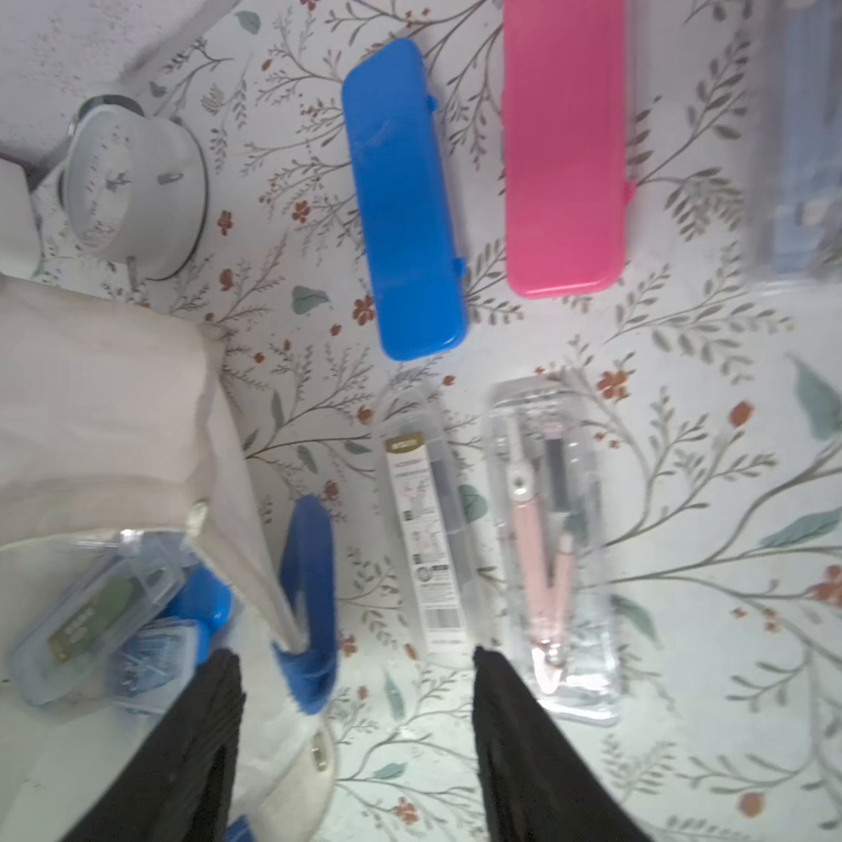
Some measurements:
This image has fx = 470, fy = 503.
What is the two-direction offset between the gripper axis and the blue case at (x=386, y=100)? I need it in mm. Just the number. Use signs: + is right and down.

(15, -117)

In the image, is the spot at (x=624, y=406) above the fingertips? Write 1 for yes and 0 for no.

1

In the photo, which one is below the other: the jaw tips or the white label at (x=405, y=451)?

the jaw tips

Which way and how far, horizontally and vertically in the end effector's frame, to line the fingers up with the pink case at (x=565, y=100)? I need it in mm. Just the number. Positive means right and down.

(94, -111)

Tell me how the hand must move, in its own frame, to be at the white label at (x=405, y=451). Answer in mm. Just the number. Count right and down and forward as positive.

(26, 45, 161)

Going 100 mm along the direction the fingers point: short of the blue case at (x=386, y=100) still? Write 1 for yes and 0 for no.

1

